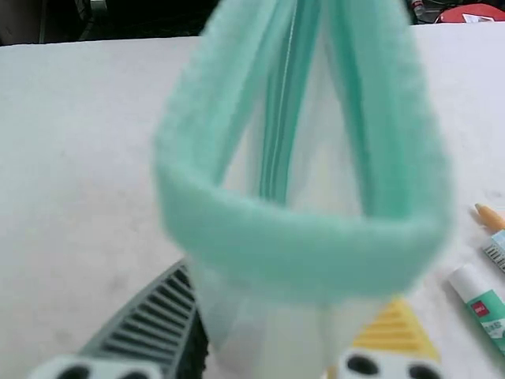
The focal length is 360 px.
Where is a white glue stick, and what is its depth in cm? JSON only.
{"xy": [484, 304], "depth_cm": 23.5}
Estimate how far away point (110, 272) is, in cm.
24.8
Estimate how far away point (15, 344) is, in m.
0.217
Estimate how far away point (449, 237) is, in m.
0.276
